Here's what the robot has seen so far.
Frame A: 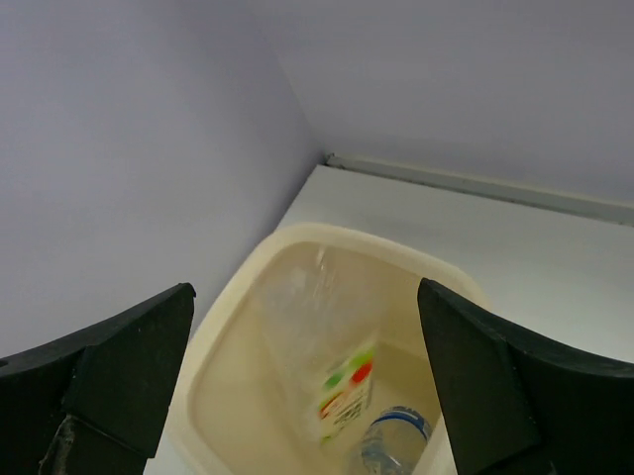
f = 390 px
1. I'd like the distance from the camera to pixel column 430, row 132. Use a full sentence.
From the viewpoint of this photo, pixel column 430, row 132 is 59.1 cm away.
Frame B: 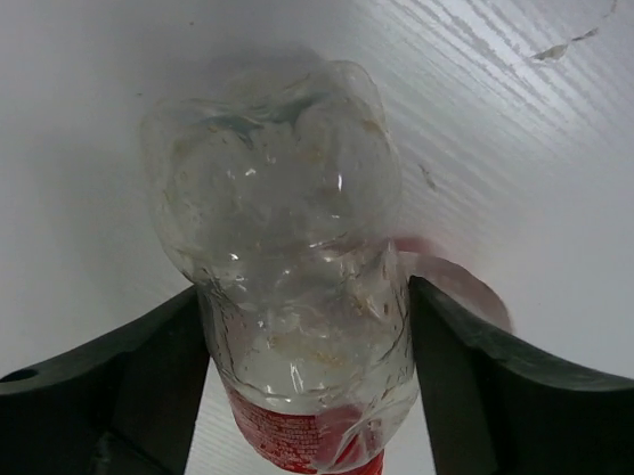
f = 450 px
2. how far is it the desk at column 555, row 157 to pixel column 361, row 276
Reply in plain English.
Straight-line distance, the desk at column 555, row 157 to pixel column 361, row 276: 8.0 cm.
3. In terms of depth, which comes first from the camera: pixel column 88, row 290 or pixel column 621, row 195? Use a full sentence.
The nearer to the camera, of pixel column 88, row 290 and pixel column 621, row 195, is pixel column 621, row 195.
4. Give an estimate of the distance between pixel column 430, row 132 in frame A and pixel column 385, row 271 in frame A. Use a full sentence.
Measured in 3D, the distance from pixel column 430, row 132 in frame A to pixel column 385, row 271 in frame A is 35.1 cm.
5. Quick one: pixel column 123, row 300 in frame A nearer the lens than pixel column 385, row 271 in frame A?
no
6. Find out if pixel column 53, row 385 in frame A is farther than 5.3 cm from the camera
yes
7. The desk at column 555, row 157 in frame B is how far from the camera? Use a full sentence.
The camera sees the desk at column 555, row 157 in frame B at a depth of 14.5 cm.
